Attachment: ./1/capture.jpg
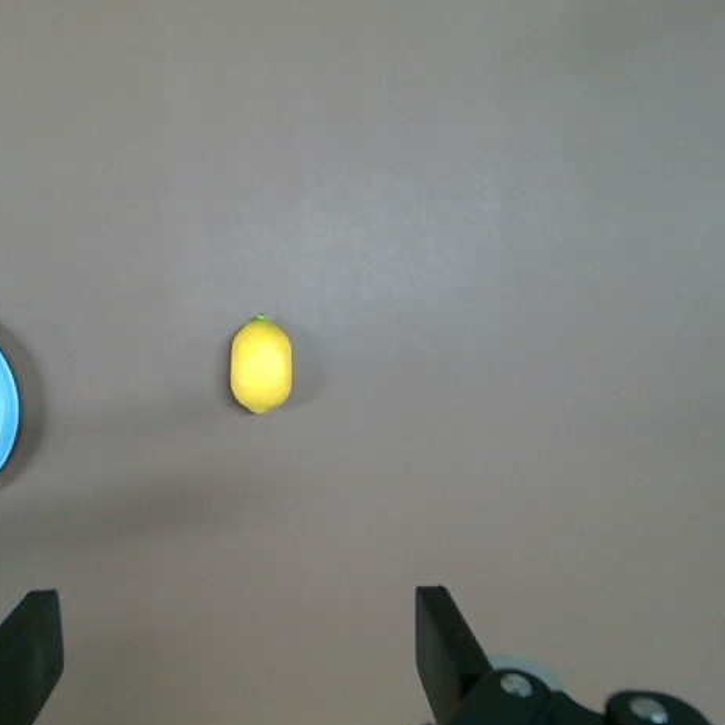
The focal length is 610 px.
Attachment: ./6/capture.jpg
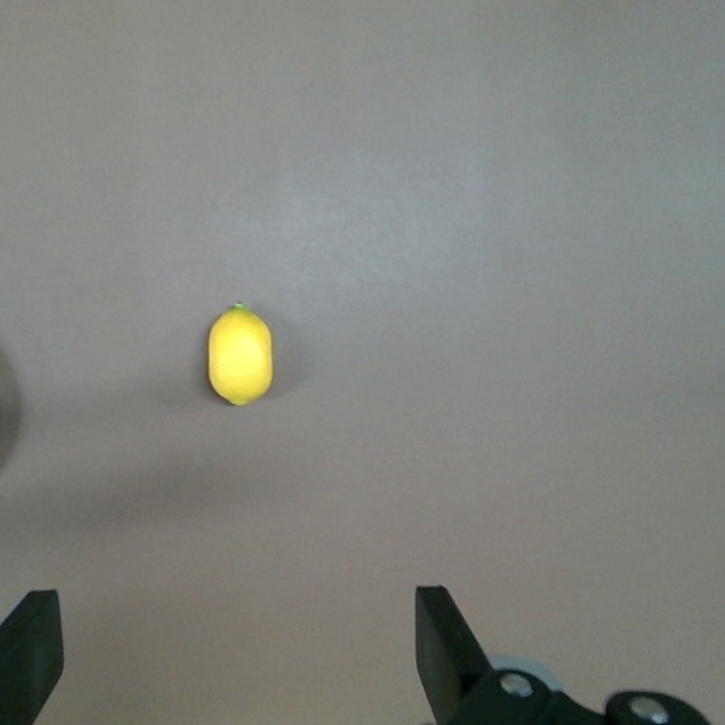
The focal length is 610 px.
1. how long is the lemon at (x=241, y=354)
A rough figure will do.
9 centimeters
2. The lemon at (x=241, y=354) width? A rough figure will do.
6 centimeters
